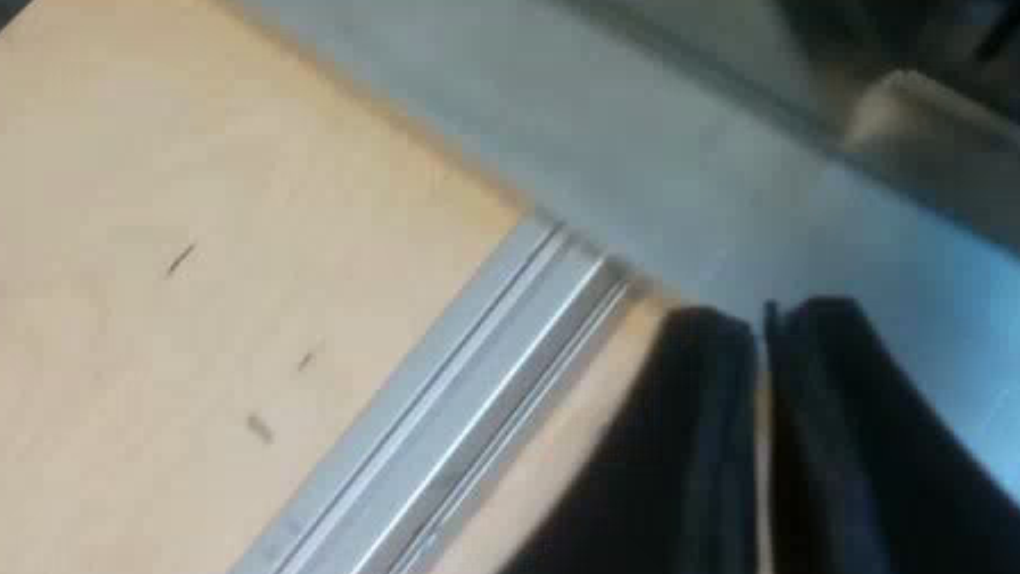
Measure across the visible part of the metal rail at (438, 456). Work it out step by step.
Physical size ≈ 3.8 cm
Edges: (372, 402), (481, 491)
Size in the image = sqrt((481 - 372)^2 + (491 - 402)^2) = 141 px
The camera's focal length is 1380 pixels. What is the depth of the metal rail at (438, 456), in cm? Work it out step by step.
Distance from the camera = focal length * physical size / size in the image = 1380 * 3.8 / 141 = 37.2 cm
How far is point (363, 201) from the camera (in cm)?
42.9
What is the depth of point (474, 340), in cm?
36.8
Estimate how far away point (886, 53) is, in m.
0.335
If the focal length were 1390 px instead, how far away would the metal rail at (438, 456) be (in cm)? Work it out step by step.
Distance from the camera = focal length * physical size / size in the image = 1390 * 3.8 / 141 = 37.5 cm
